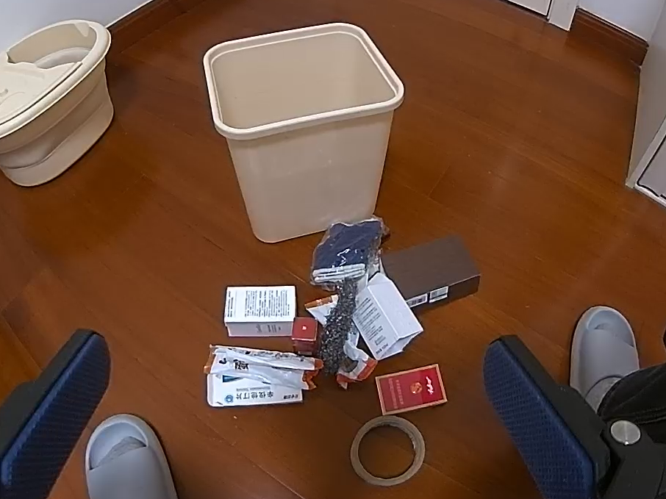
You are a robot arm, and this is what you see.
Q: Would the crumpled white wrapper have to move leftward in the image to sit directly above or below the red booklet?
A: No
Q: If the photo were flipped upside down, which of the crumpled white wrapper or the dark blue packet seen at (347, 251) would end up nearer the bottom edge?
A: The dark blue packet
